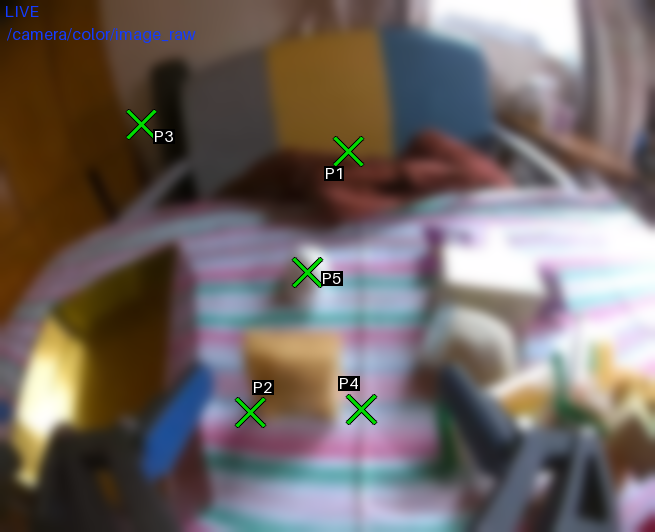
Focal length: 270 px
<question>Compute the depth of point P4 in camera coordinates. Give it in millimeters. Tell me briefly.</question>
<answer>Depth: 177 millimetres.</answer>
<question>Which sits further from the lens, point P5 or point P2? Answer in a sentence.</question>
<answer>Point P5 is the farther one.</answer>
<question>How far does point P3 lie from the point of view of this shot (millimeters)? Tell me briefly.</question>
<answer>Maybe 1053 millimetres.</answer>
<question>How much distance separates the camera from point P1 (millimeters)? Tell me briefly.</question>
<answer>Somewhere near 855 millimetres.</answer>
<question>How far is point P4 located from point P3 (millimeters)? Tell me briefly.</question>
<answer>1590 millimetres</answer>
